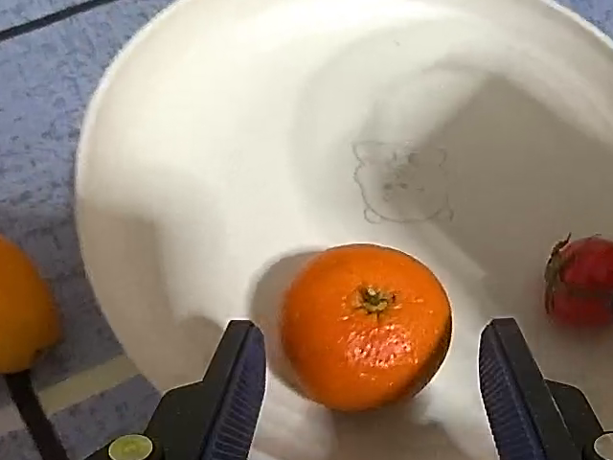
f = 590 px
Can the hand, opened 2 cm, get around the orange at (363, 315)? True or false?
=> false
Does the orange at (363, 315) or the white plate sit farther from the camera? Reply in plain English.
=> The white plate, I'd say.
